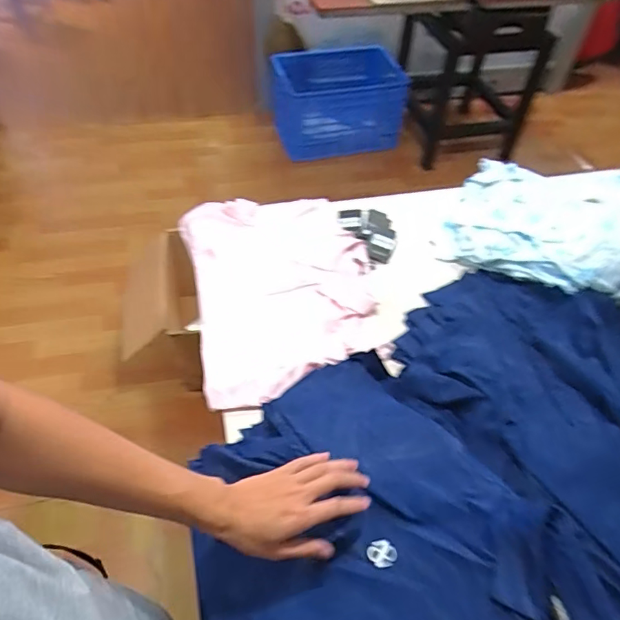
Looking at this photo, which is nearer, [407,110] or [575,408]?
[575,408]

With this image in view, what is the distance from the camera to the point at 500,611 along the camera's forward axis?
18.02 inches

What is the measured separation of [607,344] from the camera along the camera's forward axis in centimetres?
79.2

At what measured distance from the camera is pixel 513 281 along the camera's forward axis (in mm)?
919

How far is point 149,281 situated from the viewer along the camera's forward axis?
192.1 centimetres

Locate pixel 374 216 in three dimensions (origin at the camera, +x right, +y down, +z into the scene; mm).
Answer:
(140, -203, 1059)

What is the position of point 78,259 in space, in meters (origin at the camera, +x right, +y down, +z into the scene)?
(-0.938, -0.205, 1.968)

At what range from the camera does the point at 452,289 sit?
90.4 cm

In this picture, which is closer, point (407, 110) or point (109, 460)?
point (109, 460)

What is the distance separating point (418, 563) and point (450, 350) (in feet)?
1.20

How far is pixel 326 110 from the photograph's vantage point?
7.557 feet

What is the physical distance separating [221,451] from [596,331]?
2.063 feet

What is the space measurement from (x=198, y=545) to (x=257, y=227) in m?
0.62

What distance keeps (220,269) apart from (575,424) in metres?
0.66

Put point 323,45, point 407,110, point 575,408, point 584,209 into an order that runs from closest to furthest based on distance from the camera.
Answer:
point 575,408 → point 584,209 → point 323,45 → point 407,110

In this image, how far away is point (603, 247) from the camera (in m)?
0.84

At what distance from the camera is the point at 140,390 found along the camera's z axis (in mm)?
1619

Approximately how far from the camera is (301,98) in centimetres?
229.7

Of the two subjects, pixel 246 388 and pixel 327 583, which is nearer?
pixel 327 583

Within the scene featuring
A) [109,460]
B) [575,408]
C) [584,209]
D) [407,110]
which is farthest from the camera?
[407,110]

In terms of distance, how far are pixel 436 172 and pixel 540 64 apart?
1.985ft

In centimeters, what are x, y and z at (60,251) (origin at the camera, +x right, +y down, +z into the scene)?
(-103.1, -24.4, 201.4)

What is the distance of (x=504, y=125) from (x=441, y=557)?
2203mm
